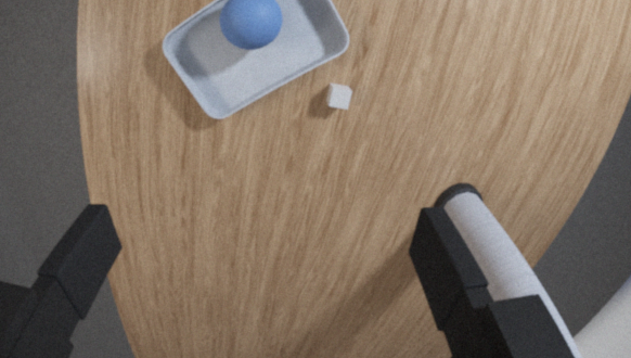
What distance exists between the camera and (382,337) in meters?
0.718

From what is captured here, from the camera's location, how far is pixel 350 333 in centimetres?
69.0

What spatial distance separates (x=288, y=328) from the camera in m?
0.654

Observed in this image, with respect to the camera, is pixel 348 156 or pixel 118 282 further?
pixel 118 282

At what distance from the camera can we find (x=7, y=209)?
4.126 ft

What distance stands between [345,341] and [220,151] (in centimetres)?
55.2

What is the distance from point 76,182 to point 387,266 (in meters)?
1.451

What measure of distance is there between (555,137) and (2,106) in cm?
198.6

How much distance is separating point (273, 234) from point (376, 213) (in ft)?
0.555

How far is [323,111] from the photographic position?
411 millimetres

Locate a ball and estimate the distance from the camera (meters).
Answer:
(250, 20), 0.281 meters

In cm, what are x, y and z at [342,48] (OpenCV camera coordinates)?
(3.2, -15.2, 35.5)

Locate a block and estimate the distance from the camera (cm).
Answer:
(338, 96), 37.8 cm

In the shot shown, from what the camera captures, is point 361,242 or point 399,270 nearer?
point 361,242

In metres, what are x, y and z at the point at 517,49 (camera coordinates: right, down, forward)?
(0.296, -0.191, 0.382)

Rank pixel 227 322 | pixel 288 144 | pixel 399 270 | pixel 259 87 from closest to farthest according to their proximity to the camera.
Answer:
pixel 259 87 < pixel 288 144 < pixel 399 270 < pixel 227 322

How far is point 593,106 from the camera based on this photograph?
438 mm

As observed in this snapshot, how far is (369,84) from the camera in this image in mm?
397

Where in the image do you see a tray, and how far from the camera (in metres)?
(270, 66), 0.371 metres

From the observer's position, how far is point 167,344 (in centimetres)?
66.9
